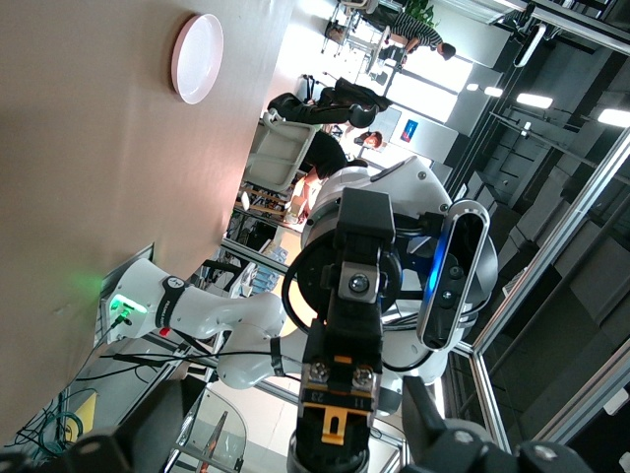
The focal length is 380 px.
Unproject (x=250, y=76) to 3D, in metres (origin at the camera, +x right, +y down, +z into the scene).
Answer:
(-0.207, -0.502, 1.162)

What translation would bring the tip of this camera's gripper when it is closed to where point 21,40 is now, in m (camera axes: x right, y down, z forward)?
(-0.336, -0.295, 0.279)

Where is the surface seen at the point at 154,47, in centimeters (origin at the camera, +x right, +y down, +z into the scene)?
(-29.3, -34.4, 67.5)

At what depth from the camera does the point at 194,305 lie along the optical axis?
90.0 centimetres

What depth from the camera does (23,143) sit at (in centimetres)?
50.0

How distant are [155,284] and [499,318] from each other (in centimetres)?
132.0

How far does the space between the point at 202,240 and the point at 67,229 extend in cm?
70.7

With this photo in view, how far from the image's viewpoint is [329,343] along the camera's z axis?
0.867ft

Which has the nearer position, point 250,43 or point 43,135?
point 43,135

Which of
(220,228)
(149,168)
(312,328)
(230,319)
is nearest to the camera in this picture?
(312,328)

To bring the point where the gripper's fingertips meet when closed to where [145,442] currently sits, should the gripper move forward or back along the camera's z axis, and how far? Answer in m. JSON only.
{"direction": "back", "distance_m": 0.046}

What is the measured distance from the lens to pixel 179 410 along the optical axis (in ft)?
0.490

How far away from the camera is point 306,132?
215.2 centimetres

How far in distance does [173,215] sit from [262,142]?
1.193 m

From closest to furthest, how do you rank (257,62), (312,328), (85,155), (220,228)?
(312,328) < (85,155) < (257,62) < (220,228)

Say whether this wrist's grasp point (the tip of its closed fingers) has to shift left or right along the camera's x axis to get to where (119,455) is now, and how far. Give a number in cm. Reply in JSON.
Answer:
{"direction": "left", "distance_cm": 4.3}

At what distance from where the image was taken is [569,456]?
94 millimetres

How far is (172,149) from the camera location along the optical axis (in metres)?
0.888

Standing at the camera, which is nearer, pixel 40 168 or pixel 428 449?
pixel 428 449

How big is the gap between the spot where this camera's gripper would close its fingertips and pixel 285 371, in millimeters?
731

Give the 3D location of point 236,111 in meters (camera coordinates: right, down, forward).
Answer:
(-0.251, -0.398, 1.176)

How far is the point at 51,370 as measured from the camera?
0.769m

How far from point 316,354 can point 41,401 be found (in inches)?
31.96

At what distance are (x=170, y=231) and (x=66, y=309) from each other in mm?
370

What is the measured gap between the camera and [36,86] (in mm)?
487

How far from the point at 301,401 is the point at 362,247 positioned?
0.118 metres

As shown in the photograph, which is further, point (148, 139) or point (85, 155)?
point (148, 139)
